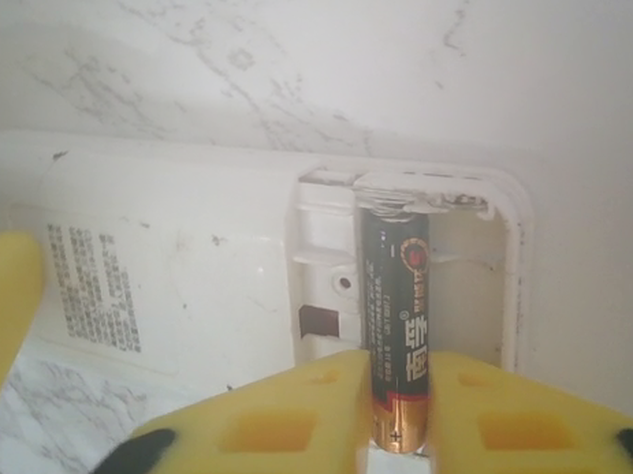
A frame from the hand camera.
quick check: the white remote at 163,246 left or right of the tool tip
left
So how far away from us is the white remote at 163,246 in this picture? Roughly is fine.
around 4 inches
